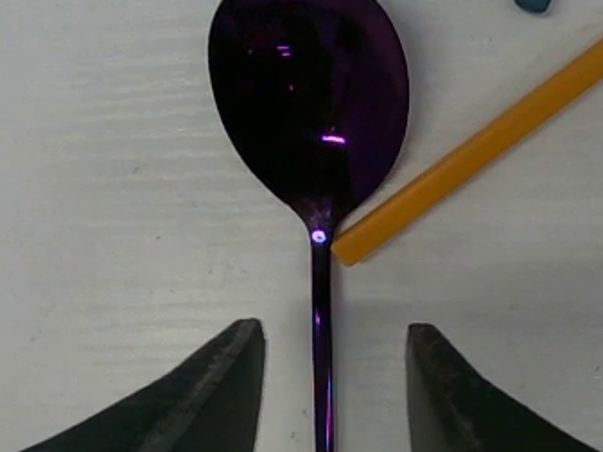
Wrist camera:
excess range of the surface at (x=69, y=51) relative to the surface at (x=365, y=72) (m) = 0.03
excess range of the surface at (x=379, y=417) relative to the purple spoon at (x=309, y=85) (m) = 0.04
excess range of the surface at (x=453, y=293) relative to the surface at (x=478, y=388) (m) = 0.06
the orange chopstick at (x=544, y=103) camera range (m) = 0.14
